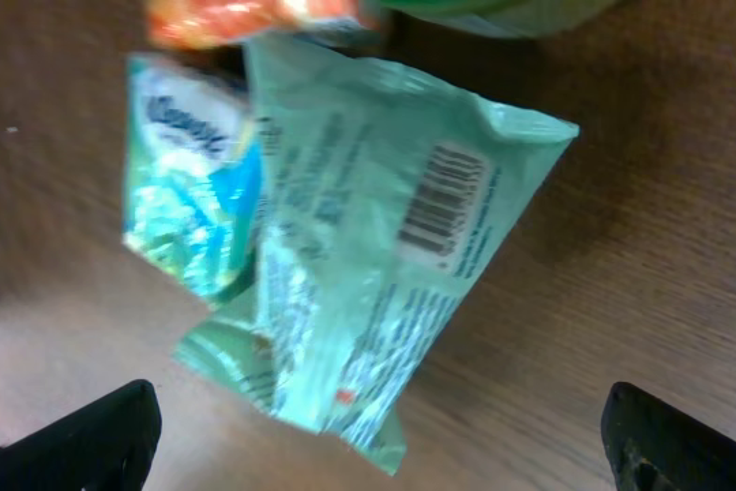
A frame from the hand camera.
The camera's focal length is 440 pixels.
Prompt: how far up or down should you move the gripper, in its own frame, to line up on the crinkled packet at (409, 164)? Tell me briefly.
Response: 4.7 cm up in the wrist view.

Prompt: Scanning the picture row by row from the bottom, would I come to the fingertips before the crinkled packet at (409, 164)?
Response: Yes.

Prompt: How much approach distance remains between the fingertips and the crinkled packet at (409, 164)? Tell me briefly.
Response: Something like 2.4 cm.

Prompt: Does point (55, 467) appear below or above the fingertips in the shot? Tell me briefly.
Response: In the shot, point (55, 467) is below the fingertips.

